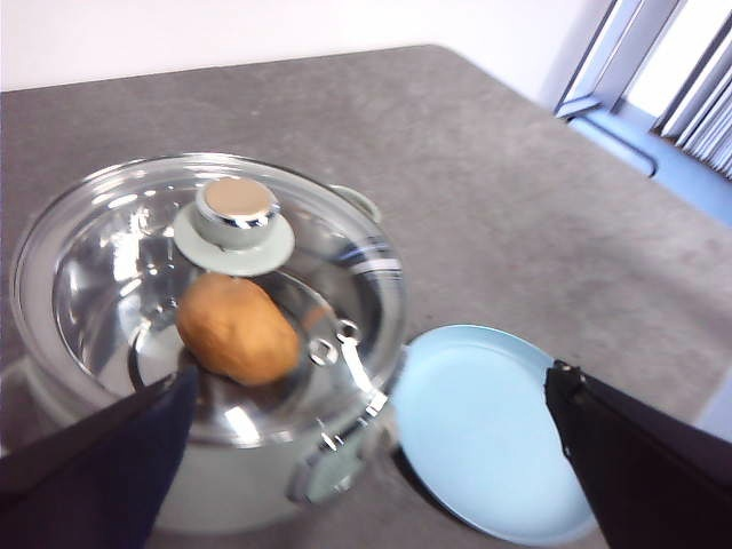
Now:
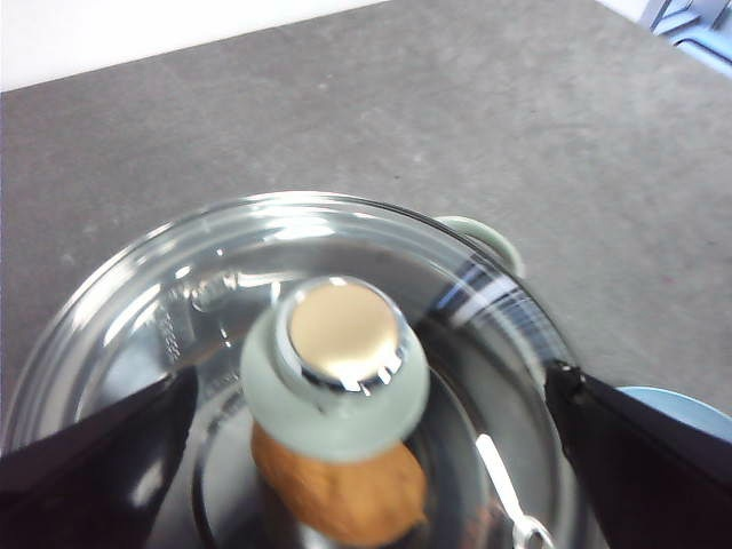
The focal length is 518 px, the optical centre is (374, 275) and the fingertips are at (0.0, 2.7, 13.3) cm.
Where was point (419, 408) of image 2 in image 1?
[284, 258]
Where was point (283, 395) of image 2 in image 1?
[200, 242]
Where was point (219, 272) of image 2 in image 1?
[166, 205]
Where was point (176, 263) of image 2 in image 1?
[145, 187]
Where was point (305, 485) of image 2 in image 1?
[212, 330]
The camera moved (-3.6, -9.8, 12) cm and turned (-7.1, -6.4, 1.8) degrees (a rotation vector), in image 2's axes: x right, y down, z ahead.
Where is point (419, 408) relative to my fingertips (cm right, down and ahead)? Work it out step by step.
Match in image 1: (284, 258)
Lens distortion: small
With the camera's turn undone = (284, 258) rotated by (7.1, 6.4, -1.8) degrees = (341, 196)
Parallax in y = 196 − 408 = -212 px
Pixels from centre = 196 − 275 = -79 px
Depth = (focal length × move down − pixels from centre × move ahead) ÷ parallax = (518 × (-9.8) − (-79) × 12) ÷ (-212) = (-5076.4 − (-948)) ÷ (-212) = -4128.4 ÷ (-212) = 19.5 cm
Right of the camera = (x − centre x) × depth ÷ focal length = (419 − 374) × 19.5 ÷ 518 = 1.7 cm
Down from the camera = (y − centre y) × depth ÷ focal length = (408 − 275) × 19.5 ÷ 518 = 5.0 cm
Offset = (right, down, depth) − fingertips = (1.7, 5.0, 19.5) − (0.0, 2.7, 13.3) = (1.7, 2.3, 6.2) cm
Between the fingers? no
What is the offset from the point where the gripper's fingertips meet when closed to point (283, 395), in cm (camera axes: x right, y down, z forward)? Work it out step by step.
Match in image 1: (200, 242)
Lens distortion: small
With the camera's turn undone = (200, 242) rotated by (7.1, 6.4, -1.8) degrees = (258, 183)
Parallax in y = 183 − 395 = -212 px
Pixels from centre = 183 − 275 = -92 px
Depth = (focal length × move down − pixels from centre × move ahead) ÷ parallax = (518 × (-9.8) − (-92) × 12) ÷ (-212) = (-5076.4 − (-1104)) ÷ (-212) = -3972.4 ÷ (-212) = 18.7 cm
Right of the camera = (x − centre x) × depth ÷ focal length = (283 − 374) × 18.7 ÷ 518 = -3.3 cm
Down from the camera = (y − centre y) × depth ÷ focal length = (395 − 275) × 18.7 ÷ 518 = 4.3 cm
Offset = (right, down, depth) − fingertips = (-3.3, 4.3, 18.7) − (0.0, 2.7, 13.3) = (-3.3, 1.6, 5.4) cm
Between the fingers? no
